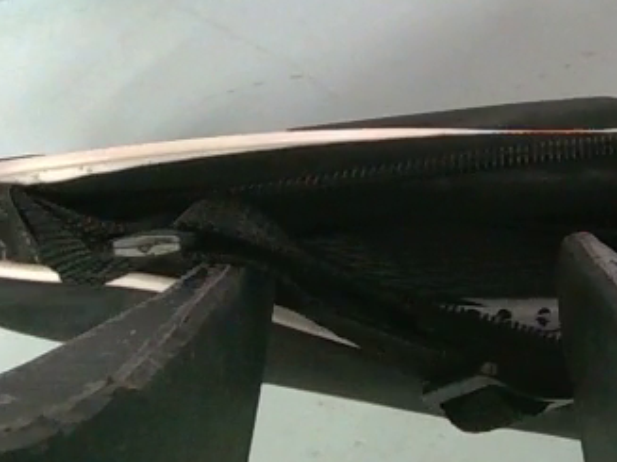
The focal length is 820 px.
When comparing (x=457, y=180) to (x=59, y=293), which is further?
(x=59, y=293)

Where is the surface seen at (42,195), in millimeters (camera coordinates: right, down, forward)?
(-44, -6, 145)

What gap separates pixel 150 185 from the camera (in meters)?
0.142

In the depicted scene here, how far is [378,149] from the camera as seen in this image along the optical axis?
13.9 cm

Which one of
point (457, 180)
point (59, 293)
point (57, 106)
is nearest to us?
point (457, 180)

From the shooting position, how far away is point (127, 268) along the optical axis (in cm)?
15.1

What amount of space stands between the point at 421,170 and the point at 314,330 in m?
0.035

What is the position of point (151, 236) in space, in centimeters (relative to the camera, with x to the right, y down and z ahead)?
(-2.6, 0.1, 14.6)

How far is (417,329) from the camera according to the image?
144 mm

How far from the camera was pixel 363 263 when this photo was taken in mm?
152

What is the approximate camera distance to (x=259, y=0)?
453 mm

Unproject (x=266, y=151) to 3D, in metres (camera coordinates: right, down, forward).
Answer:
(-0.007, -0.014, 0.140)

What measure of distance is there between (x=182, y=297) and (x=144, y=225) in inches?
1.39

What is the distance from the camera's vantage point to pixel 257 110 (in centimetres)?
41.6

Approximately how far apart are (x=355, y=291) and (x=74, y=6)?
0.374 metres

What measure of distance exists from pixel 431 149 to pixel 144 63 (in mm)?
327

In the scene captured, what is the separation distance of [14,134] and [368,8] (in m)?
0.195

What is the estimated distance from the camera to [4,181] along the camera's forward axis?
14.4cm

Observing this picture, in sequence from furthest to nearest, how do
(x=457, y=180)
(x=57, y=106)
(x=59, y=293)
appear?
(x=57, y=106) > (x=59, y=293) > (x=457, y=180)

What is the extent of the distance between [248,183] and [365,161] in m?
0.020

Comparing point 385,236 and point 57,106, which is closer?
point 385,236

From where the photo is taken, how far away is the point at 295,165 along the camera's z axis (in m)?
0.140
